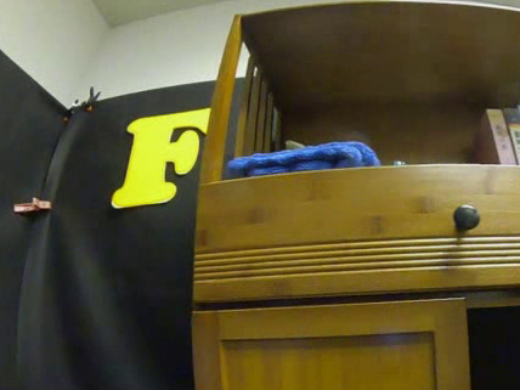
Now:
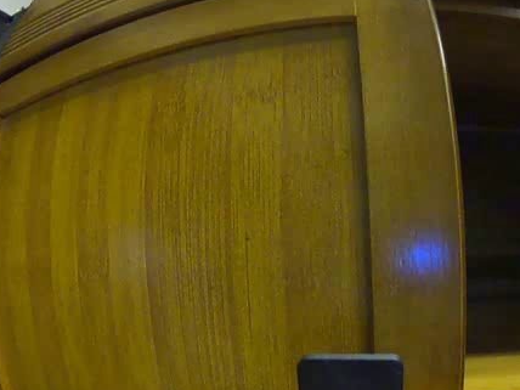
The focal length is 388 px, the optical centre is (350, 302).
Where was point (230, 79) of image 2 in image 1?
[380, 361]
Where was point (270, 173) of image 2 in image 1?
out of view
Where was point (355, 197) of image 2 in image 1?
out of view
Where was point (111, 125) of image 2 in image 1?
[320, 375]
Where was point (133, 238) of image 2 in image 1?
out of view
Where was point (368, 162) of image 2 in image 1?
out of view
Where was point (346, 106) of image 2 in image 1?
[429, 376]
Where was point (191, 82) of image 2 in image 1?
[361, 360]
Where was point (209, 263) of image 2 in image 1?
out of view
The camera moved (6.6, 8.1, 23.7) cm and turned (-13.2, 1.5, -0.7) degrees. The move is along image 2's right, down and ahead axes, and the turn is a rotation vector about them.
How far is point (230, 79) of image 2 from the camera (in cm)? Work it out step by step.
Match in image 1: (380, 361)
Lens distortion: too large to triangulate
Depth ≈ 12.6 cm
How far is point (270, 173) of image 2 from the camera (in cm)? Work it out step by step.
Match in image 1: out of view, so can't triangulate
Depth ≈ 13.5 cm
